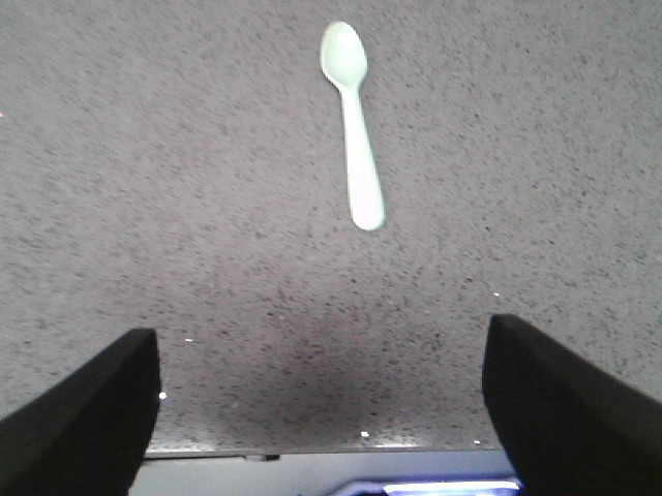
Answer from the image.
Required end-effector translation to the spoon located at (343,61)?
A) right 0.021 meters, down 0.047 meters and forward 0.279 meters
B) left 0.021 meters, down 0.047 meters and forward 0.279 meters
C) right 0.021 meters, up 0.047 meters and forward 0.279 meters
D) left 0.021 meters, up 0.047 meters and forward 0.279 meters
C
